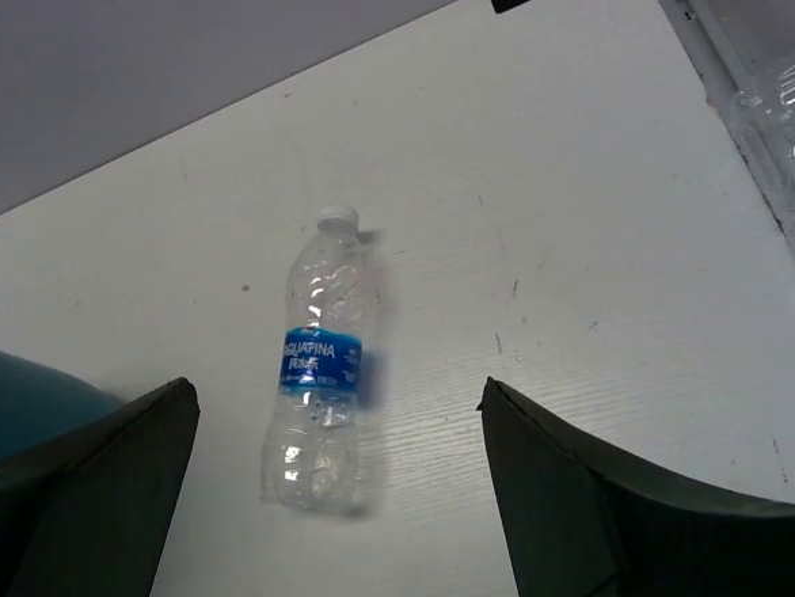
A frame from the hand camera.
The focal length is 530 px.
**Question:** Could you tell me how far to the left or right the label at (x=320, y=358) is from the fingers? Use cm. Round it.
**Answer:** Estimate: 2 centimetres to the left.

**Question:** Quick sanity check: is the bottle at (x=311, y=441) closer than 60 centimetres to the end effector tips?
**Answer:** yes

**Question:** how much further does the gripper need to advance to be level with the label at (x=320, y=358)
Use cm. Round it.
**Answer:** 13 centimetres or so.

